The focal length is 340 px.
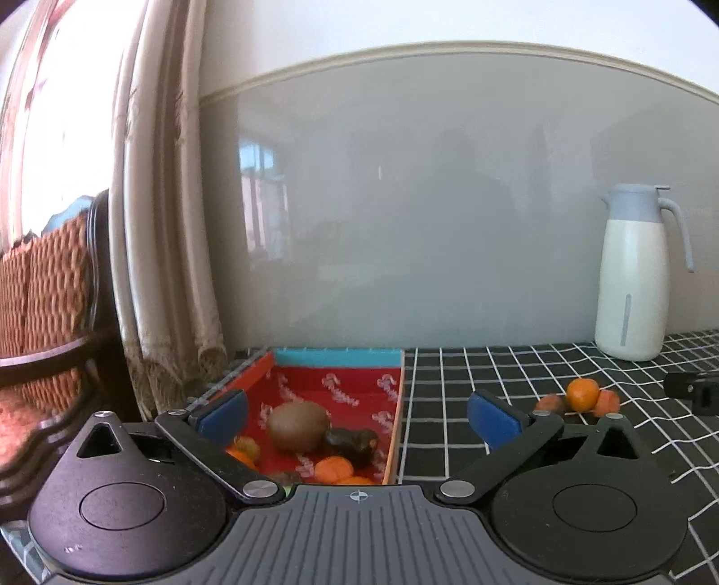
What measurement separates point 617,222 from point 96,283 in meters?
0.956

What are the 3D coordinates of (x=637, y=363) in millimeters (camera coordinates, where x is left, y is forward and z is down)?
(-413, 368, 77)

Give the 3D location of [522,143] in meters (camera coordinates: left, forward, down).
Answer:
(-0.266, 0.455, -0.275)

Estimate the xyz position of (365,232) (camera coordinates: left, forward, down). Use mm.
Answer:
(-9, 547, -130)

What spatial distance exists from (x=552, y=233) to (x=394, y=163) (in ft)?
0.929

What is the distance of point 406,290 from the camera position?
549 millimetres

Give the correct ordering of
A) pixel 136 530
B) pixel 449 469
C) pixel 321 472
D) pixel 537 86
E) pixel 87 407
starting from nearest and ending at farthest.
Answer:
pixel 136 530 → pixel 321 472 → pixel 449 469 → pixel 537 86 → pixel 87 407

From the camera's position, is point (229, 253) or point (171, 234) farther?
point (229, 253)

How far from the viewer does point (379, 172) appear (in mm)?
520

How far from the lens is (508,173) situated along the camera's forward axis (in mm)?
472

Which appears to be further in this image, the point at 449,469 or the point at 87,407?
the point at 87,407

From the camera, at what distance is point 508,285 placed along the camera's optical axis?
50.9 centimetres

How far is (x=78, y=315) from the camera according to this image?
21.17 inches

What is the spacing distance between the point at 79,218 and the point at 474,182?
84.5cm

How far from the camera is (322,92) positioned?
509 millimetres

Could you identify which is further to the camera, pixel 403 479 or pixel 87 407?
pixel 87 407

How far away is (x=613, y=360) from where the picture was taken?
391 mm

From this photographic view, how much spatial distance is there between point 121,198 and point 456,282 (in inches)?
24.05

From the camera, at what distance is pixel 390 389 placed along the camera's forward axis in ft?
1.262

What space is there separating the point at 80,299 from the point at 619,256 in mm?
993

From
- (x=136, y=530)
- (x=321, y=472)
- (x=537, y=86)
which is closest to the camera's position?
(x=136, y=530)

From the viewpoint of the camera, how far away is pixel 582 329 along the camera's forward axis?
48.8 centimetres

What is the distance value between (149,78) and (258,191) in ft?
1.113
